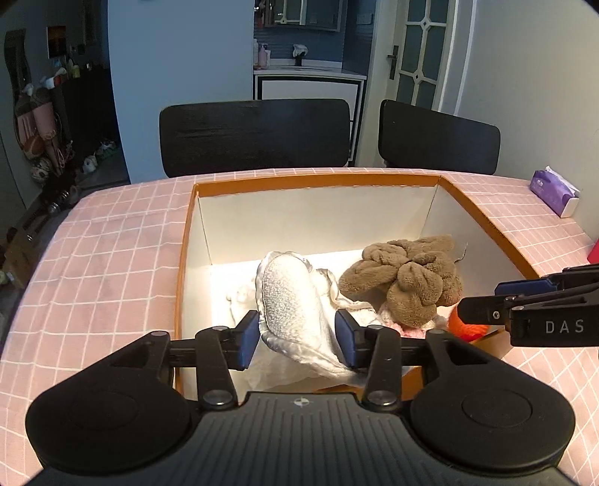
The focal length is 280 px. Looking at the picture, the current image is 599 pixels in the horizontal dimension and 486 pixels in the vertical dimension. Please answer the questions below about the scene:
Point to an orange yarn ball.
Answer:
[468, 326]

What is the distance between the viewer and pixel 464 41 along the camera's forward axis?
780mm

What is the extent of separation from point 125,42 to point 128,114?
50.0cm

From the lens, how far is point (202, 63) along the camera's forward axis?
133.1 centimetres

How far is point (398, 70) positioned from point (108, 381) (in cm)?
200.3

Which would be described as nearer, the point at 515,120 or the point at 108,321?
the point at 108,321

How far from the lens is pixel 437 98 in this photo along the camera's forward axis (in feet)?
3.463

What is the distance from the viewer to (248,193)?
0.902 feet

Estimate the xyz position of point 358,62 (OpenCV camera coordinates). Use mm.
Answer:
(425, -1442, 1736)

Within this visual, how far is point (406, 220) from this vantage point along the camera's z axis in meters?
0.350

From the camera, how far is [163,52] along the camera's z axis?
1.205 metres

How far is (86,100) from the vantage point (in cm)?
190.3

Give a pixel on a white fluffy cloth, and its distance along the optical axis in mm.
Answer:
[296,299], 149 mm

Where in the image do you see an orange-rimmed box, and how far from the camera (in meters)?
(318, 180), 0.287 meters

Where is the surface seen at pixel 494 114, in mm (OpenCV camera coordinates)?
(748, -536, 797)

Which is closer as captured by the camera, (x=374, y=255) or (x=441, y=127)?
(x=374, y=255)

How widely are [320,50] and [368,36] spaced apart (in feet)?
1.740

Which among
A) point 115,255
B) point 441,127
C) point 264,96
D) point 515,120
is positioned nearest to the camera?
point 115,255

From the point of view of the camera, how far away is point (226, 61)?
1364 mm

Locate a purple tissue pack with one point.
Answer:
[553,193]

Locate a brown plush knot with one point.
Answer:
[408, 276]

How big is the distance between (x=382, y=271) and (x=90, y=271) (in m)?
0.376
